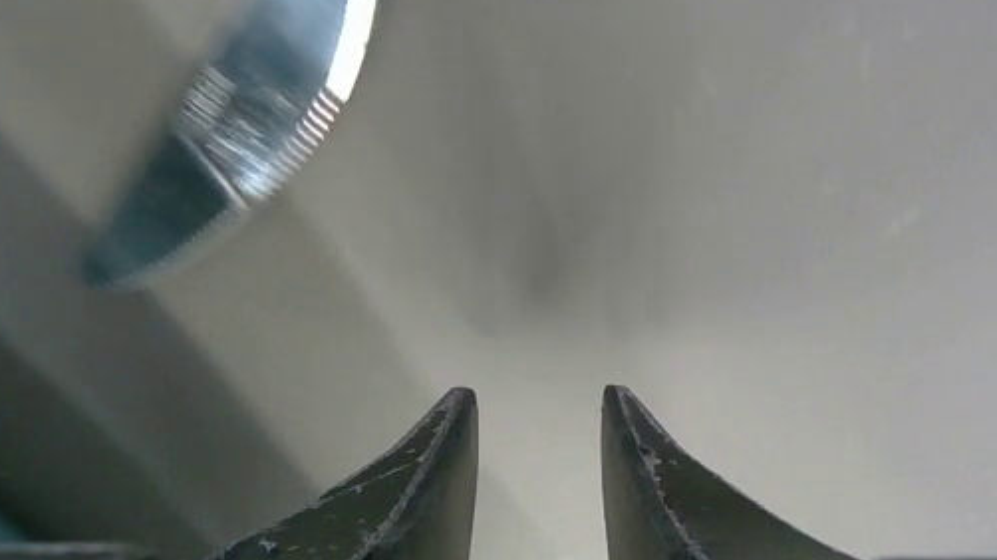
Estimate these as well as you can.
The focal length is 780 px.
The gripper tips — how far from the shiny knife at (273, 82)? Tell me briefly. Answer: That's about 7.6 cm.
